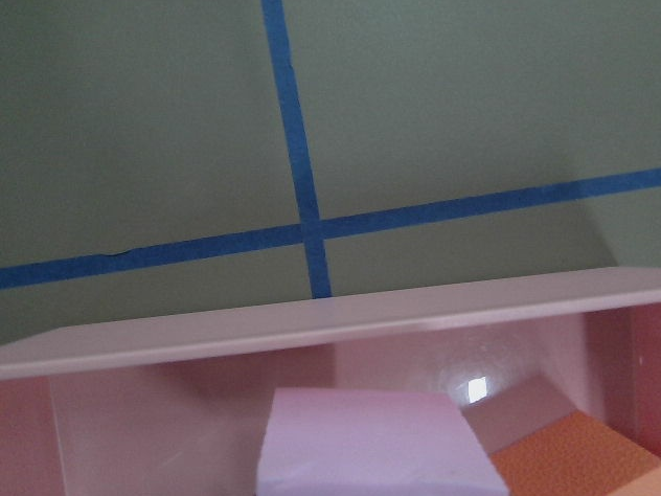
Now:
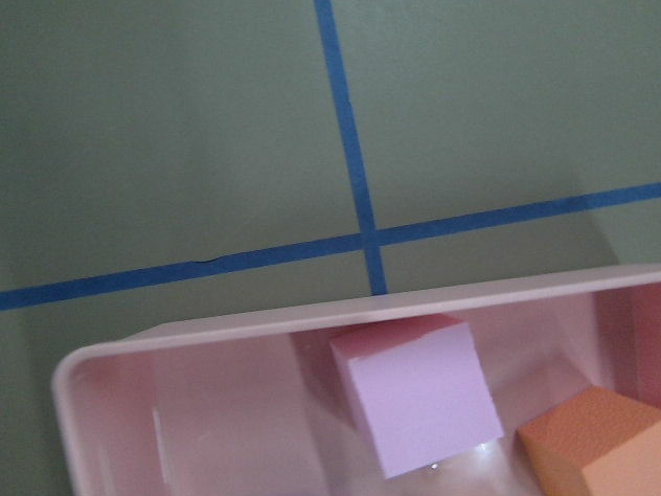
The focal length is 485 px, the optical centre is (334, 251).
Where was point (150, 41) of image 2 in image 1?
out of view
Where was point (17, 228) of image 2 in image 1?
out of view
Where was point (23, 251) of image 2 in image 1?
out of view
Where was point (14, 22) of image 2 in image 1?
out of view
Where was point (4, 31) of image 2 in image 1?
out of view
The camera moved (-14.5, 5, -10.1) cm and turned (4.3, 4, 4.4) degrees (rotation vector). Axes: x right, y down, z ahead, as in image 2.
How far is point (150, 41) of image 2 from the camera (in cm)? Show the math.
Same point in image 1: out of view, so can't triangulate
Depth ≈ 29.8 cm
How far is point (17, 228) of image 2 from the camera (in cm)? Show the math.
Same point in image 1: out of view, so can't triangulate
Depth ≈ 28.7 cm
